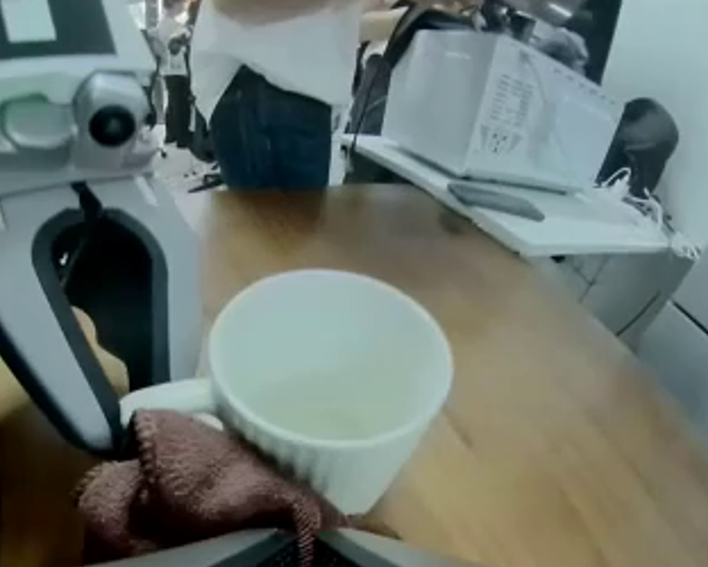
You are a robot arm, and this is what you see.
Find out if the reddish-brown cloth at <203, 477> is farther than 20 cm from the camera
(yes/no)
No.
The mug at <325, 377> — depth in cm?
Approximately 16.2 cm.
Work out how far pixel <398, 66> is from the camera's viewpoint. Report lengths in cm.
Approximately 74.3 cm.
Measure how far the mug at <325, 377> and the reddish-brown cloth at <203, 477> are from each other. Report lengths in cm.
Approximately 7.8 cm.
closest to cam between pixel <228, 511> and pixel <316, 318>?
Pixel <228, 511>.
